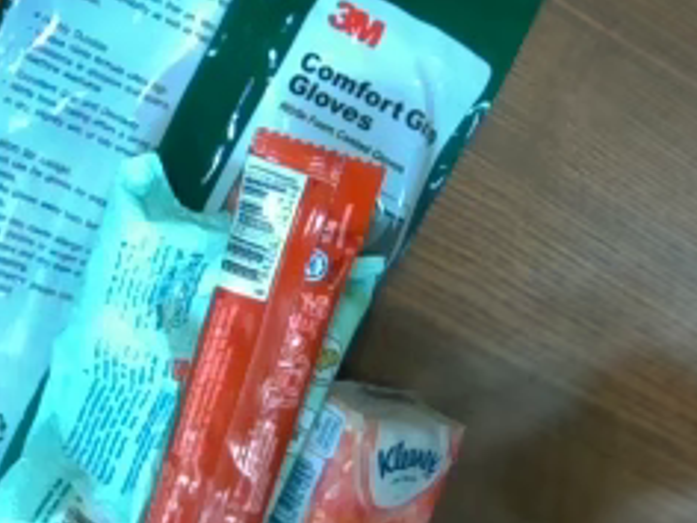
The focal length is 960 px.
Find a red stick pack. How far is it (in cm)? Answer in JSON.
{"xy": [308, 187], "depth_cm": 23.0}
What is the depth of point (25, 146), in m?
0.24
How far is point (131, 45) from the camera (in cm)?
24.8
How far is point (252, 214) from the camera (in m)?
0.23
